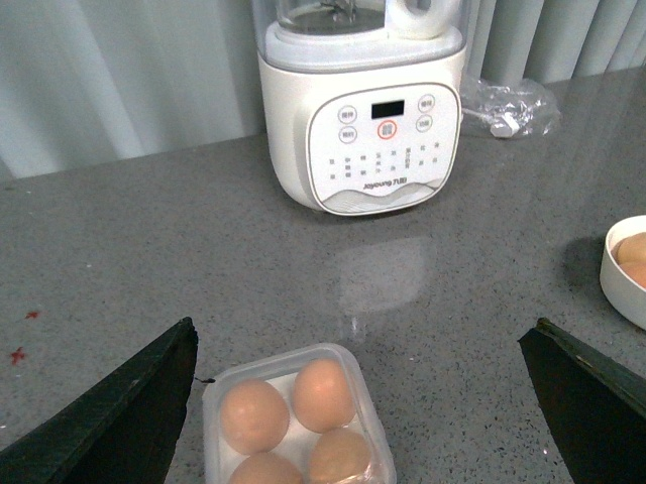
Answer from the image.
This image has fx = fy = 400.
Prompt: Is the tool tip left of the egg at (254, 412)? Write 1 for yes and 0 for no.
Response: 0

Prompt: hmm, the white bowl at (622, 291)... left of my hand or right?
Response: right

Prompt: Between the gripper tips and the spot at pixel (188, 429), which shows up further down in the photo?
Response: the spot at pixel (188, 429)

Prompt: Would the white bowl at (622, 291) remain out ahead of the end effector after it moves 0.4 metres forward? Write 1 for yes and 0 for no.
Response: 0

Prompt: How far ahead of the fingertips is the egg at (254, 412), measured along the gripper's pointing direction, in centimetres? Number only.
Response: 7.6

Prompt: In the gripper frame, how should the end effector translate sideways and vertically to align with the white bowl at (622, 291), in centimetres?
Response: right: 23.5 and down: 12.4

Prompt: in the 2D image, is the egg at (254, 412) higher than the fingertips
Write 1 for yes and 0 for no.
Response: 0

